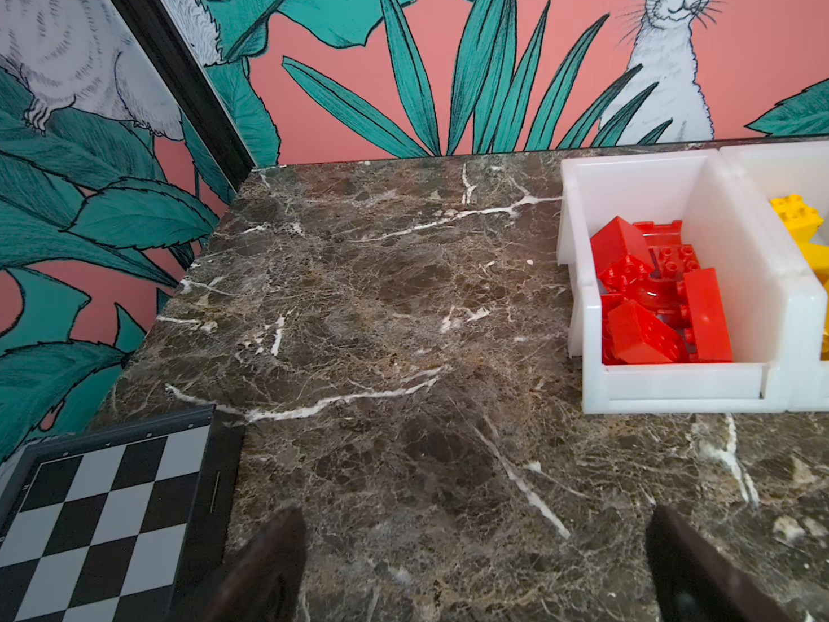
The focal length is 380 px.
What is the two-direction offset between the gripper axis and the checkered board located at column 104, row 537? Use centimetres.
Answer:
The sideways and vertical offset from the gripper's axis to the checkered board located at column 104, row 537 is 20.6 centimetres left and 11.7 centimetres down.
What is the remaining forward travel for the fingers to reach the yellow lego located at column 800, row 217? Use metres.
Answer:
Still 0.230 metres.
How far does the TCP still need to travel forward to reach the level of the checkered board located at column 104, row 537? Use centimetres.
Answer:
8.0 centimetres or so.
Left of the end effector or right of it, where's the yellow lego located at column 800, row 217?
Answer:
I'm going with right.
